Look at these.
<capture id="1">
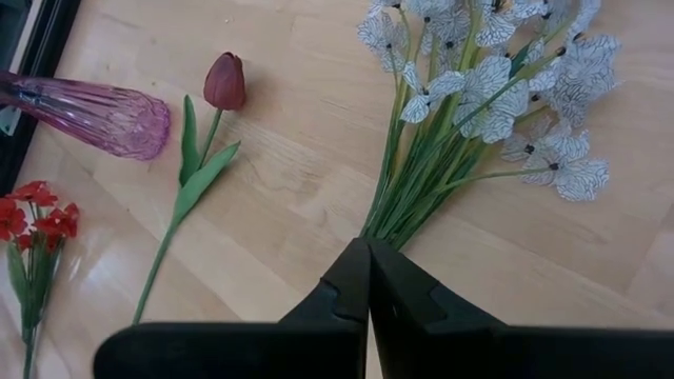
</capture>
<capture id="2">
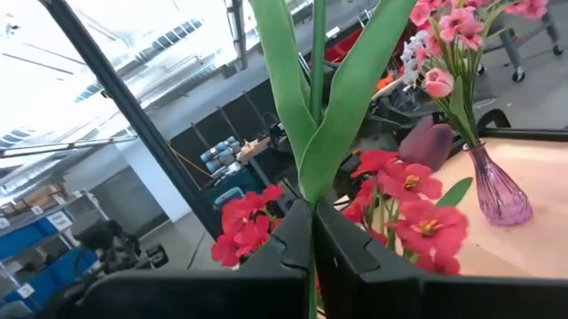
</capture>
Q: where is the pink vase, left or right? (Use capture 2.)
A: Right
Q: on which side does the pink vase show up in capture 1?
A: Left
